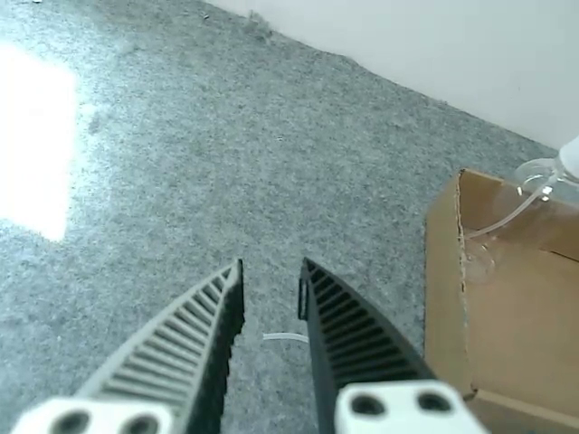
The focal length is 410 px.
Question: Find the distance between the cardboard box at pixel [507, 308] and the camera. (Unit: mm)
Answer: 309

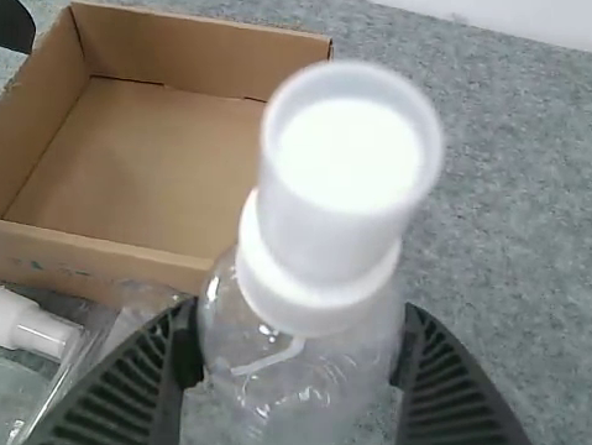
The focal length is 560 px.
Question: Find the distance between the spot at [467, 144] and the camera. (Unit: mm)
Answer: 312

